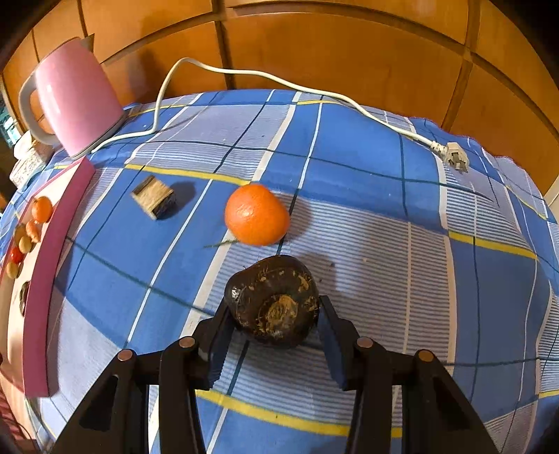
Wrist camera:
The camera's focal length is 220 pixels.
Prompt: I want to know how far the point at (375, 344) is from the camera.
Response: 6.7 centimetres.

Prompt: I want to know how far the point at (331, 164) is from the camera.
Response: 18.9 centimetres.

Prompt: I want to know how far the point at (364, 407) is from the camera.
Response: 4.0 centimetres.

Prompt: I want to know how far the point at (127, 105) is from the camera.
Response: 36.7 centimetres.

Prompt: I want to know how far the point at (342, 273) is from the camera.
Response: 13.1 centimetres.

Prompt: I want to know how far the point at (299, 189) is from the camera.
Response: 17.3 centimetres.

